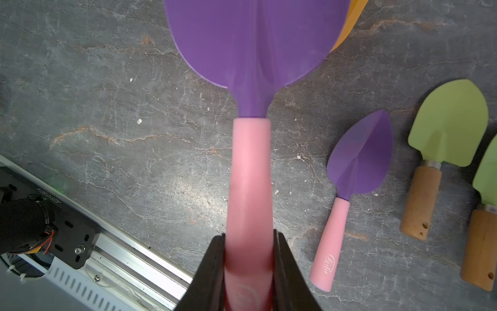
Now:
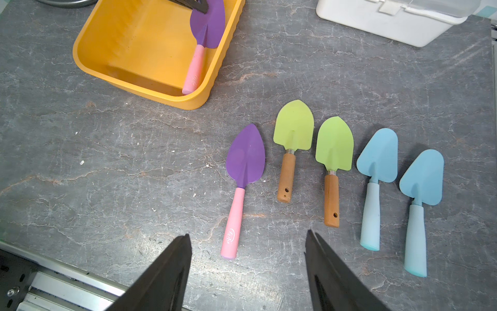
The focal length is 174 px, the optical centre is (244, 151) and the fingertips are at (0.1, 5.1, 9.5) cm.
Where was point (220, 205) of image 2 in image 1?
[309, 212]
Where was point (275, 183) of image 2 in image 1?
[392, 201]
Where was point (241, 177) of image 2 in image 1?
[348, 186]
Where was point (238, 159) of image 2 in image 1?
[347, 158]
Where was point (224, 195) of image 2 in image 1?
[316, 201]
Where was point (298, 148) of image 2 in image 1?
[444, 160]
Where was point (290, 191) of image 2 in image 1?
[429, 228]
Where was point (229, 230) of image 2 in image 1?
[327, 256]
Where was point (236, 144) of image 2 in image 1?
[350, 137]
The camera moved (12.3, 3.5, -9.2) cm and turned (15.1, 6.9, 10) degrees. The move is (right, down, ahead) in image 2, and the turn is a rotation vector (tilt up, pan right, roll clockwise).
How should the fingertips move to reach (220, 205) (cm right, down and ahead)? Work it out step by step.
Same point in image 1: (309, 212)
Lens distortion: small
Corrected for the turn = (309, 212) rotated by (-15.1, -6.9, -10) degrees = (307, 253)
Disparity in x = 307 - 220 = 87 px
Pixels from centre = 307 - 244 = 63 px
Depth = (focal length · move right - pixels from centre · move ahead) / disparity = (174 · 12.3 - 63 · (-9.2)) / 87 = (2140.2 - (-579.6)) / 87 = 2719.8 / 87 = 31.3 cm
Right of the camera ≈ -4.3 cm
Down from the camera ≈ 9.1 cm
Offset = (right, down, depth) - fingertips = (-4.3, 9.1, 31.3) - (0.1, 5.1, 9.5) = (-4.4, 4.0, 21.8) cm
Between the fingers? no
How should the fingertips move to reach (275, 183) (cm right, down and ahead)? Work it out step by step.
Same point in image 1: (392, 201)
Lens distortion: small
Corrected for the turn = (392, 201) rotated by (-15.1, -6.9, -10) degrees = (381, 222)
Disparity in x = 381 - 275 = 106 px
Pixels from centre = 381 - 244 = 137 px
Depth = (focal length · move right - pixels from centre · move ahead) / disparity = (174 · 12.3 - 137 · (-9.2)) / 106 = (2140.2 - (-1260.4)) / 106 = 3400.6 / 106 = 32.1 cm
Right of the camera ≈ 5.7 cm
Down from the camera ≈ 5.5 cm
Offset = (right, down, depth) - fingertips = (5.7, 5.5, 32.1) - (0.1, 5.1, 9.5) = (5.6, 0.4, 22.6) cm
Between the fingers? no
